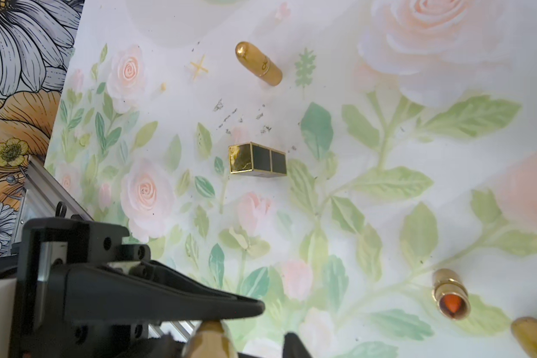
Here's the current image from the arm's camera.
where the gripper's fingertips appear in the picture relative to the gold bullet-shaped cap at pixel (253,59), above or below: below
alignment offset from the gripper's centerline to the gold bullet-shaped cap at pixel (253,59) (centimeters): 2 to the right, then 6 up
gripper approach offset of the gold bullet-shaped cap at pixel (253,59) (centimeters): 22
